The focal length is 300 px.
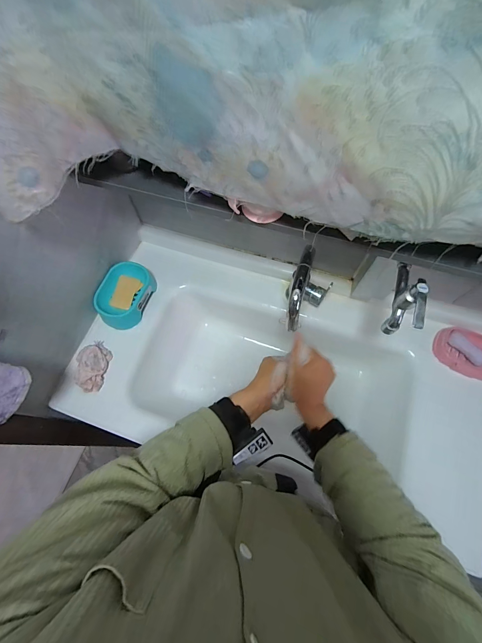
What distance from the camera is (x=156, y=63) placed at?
0.971ft

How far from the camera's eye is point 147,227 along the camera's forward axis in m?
0.817

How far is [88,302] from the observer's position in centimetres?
70.3

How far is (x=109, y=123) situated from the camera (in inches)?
16.02

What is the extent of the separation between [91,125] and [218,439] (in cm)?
47.5

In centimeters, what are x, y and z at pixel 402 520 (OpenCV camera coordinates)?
(20.0, 24.9, 37.1)

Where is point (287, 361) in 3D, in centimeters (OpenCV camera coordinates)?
(7.6, 6.7, 49.9)

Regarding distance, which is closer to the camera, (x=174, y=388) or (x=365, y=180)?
(x=365, y=180)

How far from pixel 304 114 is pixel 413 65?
0.091m

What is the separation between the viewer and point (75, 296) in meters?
0.661

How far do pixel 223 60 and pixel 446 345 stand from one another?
2.198ft

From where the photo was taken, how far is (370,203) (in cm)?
34.3

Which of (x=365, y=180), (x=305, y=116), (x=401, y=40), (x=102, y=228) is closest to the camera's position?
(x=401, y=40)

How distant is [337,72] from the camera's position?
0.254 m

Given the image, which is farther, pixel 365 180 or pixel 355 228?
pixel 355 228

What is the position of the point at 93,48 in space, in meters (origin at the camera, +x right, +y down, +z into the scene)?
(-0.159, -0.293, 0.319)

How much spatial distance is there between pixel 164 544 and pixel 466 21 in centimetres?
48.2

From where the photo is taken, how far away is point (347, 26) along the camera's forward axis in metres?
0.229

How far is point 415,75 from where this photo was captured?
0.783ft

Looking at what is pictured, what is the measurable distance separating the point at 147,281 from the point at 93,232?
153 mm

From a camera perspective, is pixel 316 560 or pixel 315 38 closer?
pixel 315 38

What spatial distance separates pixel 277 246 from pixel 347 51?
0.494m

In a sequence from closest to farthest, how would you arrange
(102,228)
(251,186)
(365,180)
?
(365,180) → (251,186) → (102,228)
